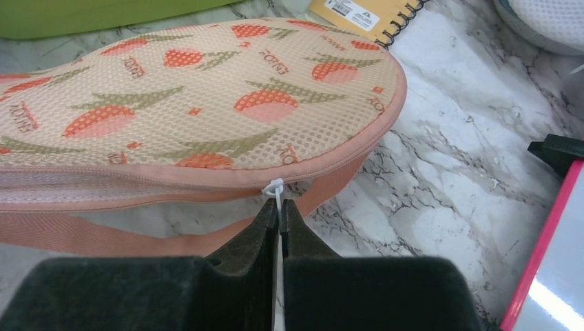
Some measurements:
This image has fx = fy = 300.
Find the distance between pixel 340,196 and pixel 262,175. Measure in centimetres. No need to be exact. 12
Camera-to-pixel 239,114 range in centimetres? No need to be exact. 14
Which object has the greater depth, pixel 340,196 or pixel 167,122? pixel 340,196
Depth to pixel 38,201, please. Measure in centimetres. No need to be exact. 13
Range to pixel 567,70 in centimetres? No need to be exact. 27
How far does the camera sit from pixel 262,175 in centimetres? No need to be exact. 13
